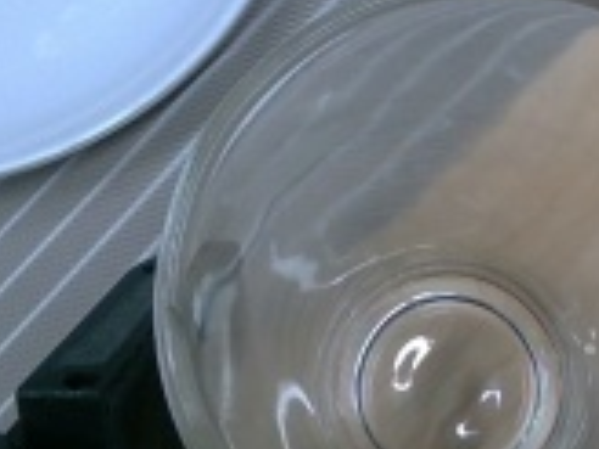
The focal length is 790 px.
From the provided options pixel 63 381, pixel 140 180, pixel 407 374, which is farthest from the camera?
pixel 140 180

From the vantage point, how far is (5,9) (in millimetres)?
257

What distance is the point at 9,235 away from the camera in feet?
0.795

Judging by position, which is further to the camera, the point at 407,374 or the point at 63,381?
the point at 407,374

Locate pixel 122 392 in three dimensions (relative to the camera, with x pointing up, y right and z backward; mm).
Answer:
(-16, -16, -76)

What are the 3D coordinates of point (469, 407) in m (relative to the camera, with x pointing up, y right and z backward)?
(-0.040, 0.037, -0.167)

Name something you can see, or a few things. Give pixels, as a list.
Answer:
- clear glass [502, 315]

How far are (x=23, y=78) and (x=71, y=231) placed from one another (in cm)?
4.8

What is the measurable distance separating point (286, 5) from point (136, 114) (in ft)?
0.189

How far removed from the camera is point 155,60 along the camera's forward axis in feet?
0.775

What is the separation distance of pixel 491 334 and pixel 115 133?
13.3cm

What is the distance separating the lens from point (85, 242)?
0.237 m

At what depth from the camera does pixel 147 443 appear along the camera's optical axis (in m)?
0.081

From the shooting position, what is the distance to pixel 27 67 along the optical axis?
0.816ft

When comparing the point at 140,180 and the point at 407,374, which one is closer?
the point at 407,374

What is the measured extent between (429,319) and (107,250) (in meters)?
0.105

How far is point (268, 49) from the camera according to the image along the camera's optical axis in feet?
0.803

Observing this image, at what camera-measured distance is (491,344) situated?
0.551 ft
